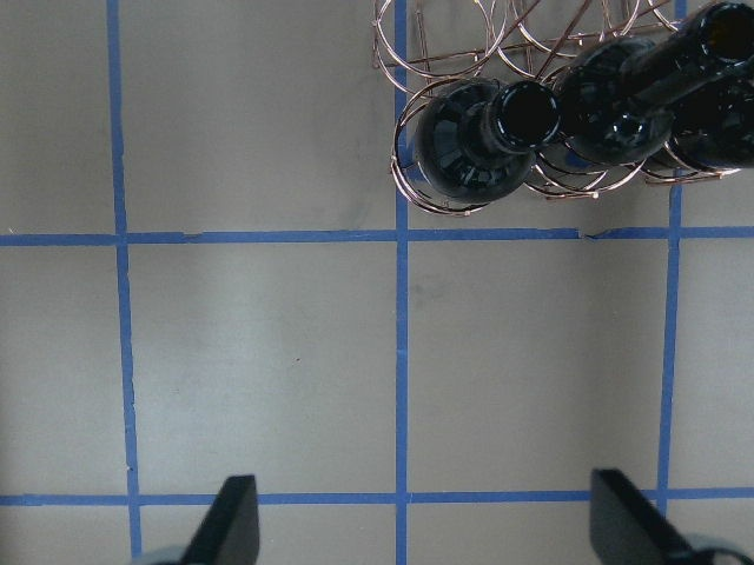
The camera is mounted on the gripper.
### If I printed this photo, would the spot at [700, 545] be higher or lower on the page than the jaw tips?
lower

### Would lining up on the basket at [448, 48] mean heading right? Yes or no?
yes

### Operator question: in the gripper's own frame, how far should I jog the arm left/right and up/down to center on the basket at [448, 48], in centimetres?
right 4.5 cm, then up 22.8 cm

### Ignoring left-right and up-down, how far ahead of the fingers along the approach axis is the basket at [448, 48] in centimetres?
roughly 32.2 cm

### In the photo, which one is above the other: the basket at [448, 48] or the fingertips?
the basket at [448, 48]

